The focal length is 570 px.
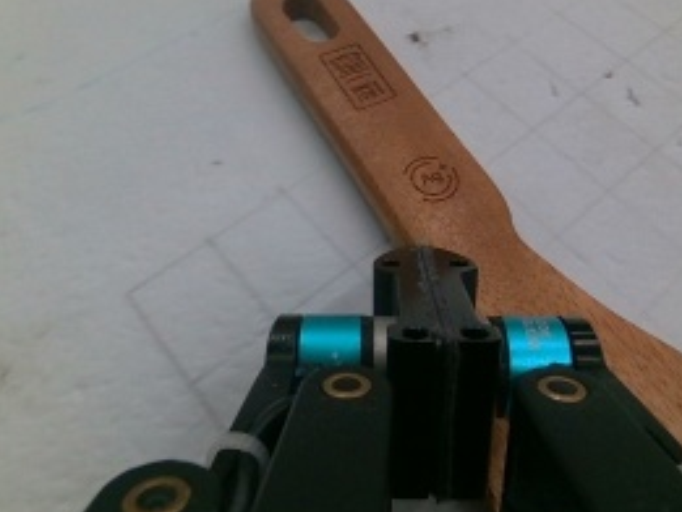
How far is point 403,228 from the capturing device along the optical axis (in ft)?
0.35

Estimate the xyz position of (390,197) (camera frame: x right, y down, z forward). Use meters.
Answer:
(0.010, -0.011, 0.111)

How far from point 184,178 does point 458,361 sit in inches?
3.32

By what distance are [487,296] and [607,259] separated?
0.128 feet

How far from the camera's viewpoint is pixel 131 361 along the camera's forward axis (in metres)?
0.11

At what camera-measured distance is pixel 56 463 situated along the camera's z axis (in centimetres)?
10.0

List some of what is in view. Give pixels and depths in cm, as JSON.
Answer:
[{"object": "spatula", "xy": [427, 178], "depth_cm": 11.3}]

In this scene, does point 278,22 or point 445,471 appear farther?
point 278,22

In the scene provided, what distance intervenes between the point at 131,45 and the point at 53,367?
0.287 feet

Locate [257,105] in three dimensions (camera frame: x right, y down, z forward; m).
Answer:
(-0.021, -0.037, 0.142)

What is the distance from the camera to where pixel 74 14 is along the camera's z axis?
15.8 cm

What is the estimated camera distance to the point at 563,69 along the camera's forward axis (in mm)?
151

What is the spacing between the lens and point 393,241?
0.368ft

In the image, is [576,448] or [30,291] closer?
[576,448]

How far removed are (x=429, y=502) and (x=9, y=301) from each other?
9.0 centimetres

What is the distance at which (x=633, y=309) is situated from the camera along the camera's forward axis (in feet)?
0.38

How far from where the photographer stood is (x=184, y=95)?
0.471ft

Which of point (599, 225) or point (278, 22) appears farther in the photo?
point (278, 22)
